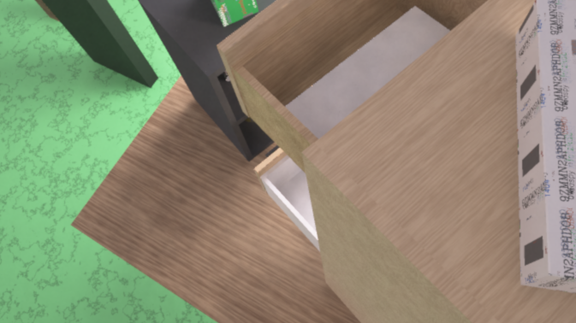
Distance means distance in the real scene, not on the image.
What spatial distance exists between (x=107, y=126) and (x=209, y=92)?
132.7 cm

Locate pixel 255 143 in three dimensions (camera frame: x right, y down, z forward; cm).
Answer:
(-8.8, -4.6, 109.5)

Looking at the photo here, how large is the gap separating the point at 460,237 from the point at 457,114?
0.093 meters

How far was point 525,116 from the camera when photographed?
29.3 cm

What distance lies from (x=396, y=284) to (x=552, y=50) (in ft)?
0.686

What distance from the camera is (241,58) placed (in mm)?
408

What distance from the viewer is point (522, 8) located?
349mm

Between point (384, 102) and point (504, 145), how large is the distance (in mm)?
90

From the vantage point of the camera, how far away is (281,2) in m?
0.402

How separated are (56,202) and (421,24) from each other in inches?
73.22

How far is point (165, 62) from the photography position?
2.103 m

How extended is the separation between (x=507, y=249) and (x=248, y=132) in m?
0.885

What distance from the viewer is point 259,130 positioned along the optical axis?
111.0 centimetres

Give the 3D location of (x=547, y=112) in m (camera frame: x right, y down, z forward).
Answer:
(0.160, -0.030, 0.267)

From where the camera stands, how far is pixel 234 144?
1.116m

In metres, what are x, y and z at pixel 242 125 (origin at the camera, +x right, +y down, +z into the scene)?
(-0.125, -0.098, 1.123)

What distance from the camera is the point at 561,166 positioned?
25.2cm

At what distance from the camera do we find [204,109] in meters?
1.169
